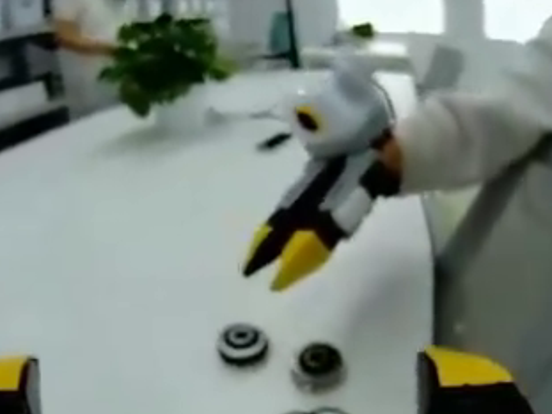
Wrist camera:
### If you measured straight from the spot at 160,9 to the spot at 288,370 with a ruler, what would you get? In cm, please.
386.7 cm.

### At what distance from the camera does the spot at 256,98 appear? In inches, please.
52.2 in.

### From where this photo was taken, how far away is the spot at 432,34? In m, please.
4.322 m.

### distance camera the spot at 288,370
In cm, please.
29.3 cm.

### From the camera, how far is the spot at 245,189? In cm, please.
61.7 cm.

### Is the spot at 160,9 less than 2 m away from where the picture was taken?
No.

